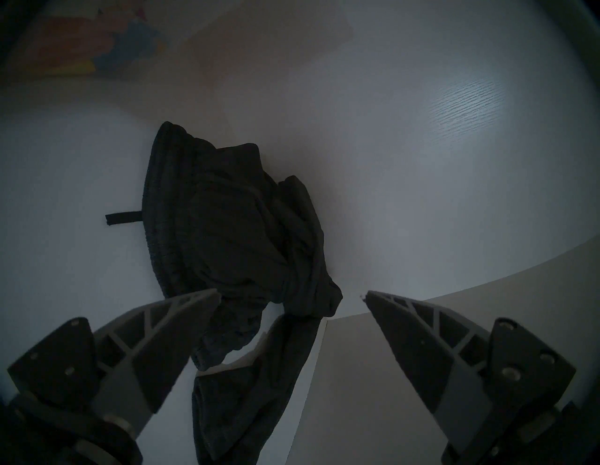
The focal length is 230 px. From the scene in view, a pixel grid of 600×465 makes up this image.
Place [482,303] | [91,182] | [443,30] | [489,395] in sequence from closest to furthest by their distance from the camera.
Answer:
1. [489,395]
2. [91,182]
3. [443,30]
4. [482,303]

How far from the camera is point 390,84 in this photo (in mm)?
324

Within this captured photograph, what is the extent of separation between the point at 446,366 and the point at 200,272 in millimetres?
202

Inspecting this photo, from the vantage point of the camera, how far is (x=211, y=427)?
17.9cm

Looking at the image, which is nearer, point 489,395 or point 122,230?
point 489,395

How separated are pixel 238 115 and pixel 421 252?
421 mm

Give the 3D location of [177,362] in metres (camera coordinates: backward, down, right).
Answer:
(-0.078, 0.050, -0.044)

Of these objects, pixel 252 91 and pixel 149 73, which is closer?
pixel 149 73

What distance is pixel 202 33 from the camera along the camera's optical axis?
1.217ft

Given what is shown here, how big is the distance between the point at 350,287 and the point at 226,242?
32.6 cm

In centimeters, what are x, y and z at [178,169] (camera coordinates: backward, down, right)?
(-23.9, -6.6, -12.9)

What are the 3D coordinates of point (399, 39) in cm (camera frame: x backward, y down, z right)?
(-29.5, -28.8, 15.5)

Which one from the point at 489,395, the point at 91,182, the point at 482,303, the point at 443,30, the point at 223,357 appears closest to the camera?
the point at 489,395

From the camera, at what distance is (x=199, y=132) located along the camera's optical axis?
0.333 metres

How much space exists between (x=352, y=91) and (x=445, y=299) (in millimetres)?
401

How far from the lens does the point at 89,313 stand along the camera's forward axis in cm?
13.6

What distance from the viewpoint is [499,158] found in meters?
0.307

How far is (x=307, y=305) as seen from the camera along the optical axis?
12.67 inches

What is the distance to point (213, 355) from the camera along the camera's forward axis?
0.664 ft

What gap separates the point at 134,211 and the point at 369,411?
1.232 ft

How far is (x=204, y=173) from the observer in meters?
0.240

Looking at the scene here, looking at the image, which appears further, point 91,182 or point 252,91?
point 252,91

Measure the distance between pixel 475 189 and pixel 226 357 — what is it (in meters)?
0.432
